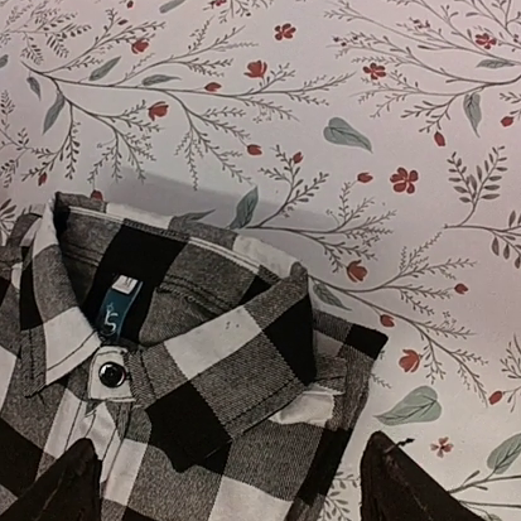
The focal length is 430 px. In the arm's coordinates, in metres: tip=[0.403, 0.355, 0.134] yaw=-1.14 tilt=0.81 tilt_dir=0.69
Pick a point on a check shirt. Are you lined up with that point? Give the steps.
Check shirt: pixel (220, 414)
Where the gripper would land if lowered straight down: (281, 425)
Offset right in the picture ≈ -0.024 m
Offset up in the picture ≈ 0.005 m
Picture right, in the arm's axes = (cos(yaw), sin(yaw)) = (cos(-1.14), sin(-1.14)) = (0.418, -0.909)
Picture up, in the arm's axes = (-sin(yaw), cos(yaw)) = (0.909, 0.418)
Move = offset right × picture right + offset up × picture up = -0.024 × (0.418, -0.909) + 0.005 × (0.909, 0.418) = (-0.005, 0.024) m
New position = tip + move = (0.403, 0.355) + (-0.005, 0.024) = (0.398, 0.379) m
Length of the move = √((-0.005)² + 0.024²) = 0.025 m
Lined up (within 0.02 m)? 0.025 ≥ 0.02, so no
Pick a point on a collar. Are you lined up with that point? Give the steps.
Collar: pixel (228, 372)
Where the gripper would land if lowered straight down: (281, 425)
Offset right in the picture ≈ -0.019 m
Offset up in the picture ≈ 0.023 m
Picture right, in the arm's axes = (cos(yaw), sin(yaw)) = (cos(-1.14), sin(-1.14)) = (0.418, -0.909)
Picture up, in the arm's axes = (-sin(yaw), cos(yaw)) = (0.909, 0.418)
Move = offset right × picture right + offset up × picture up = -0.019 × (0.418, -0.909) + 0.023 × (0.909, 0.418) = (0.013, 0.027) m
New position = tip + move = (0.403, 0.355) + (0.013, 0.027) = (0.416, 0.382) m
Length of the move = √(0.013² + 0.027²) = 0.030 m
Lined up (within 0.02 m)? 0.030 ≥ 0.02, so no
